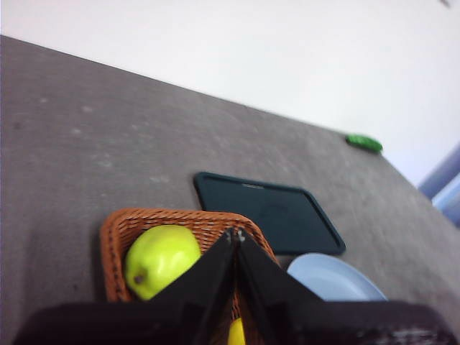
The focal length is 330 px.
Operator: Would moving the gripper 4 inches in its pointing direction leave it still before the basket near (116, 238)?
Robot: yes
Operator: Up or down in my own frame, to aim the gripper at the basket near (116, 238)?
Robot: down
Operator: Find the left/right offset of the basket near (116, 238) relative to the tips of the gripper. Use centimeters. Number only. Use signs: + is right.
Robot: -11.3
